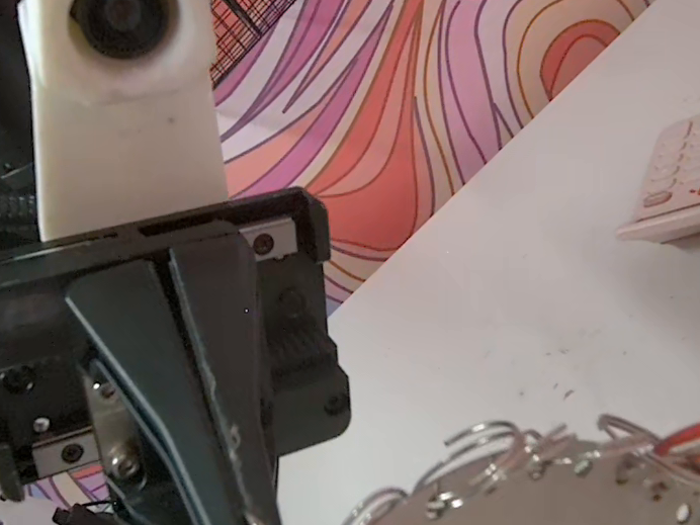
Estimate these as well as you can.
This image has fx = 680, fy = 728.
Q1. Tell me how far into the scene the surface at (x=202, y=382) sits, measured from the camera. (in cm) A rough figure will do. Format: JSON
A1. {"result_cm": 14}

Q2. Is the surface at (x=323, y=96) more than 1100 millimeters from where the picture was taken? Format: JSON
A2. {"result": false}

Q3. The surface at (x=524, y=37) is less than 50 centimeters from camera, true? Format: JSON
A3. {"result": false}

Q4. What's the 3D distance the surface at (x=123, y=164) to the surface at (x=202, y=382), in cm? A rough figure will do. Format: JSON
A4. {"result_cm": 6}

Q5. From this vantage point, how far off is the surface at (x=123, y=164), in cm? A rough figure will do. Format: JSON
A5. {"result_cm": 16}

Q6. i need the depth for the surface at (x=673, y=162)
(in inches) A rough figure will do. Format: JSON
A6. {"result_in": 19}

